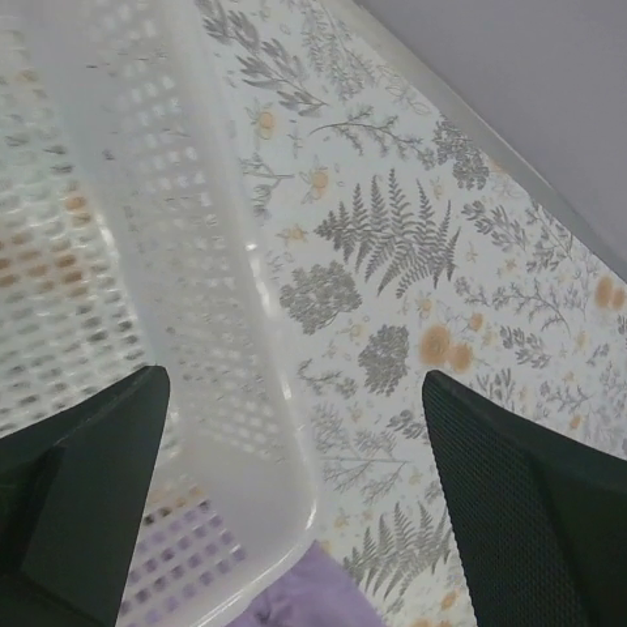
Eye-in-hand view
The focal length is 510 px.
### How far off are the gripper fingertips from the cloth at (315, 594)?
13.0 inches

